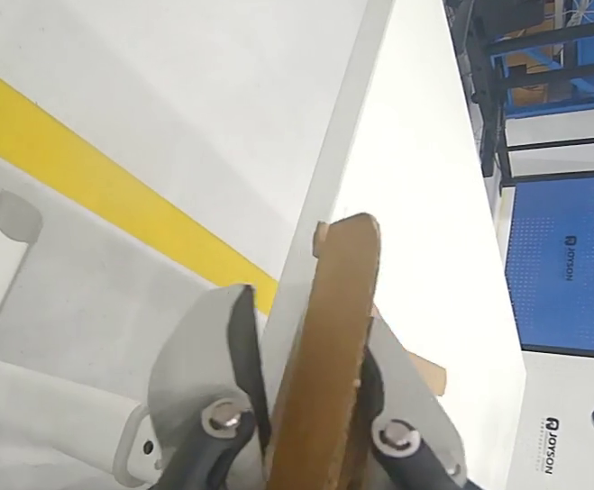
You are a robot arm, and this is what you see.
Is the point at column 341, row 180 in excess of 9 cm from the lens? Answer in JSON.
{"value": true}
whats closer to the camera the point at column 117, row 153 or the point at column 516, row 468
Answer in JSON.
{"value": "point at column 117, row 153"}
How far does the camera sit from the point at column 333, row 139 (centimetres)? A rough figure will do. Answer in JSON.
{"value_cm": 19}
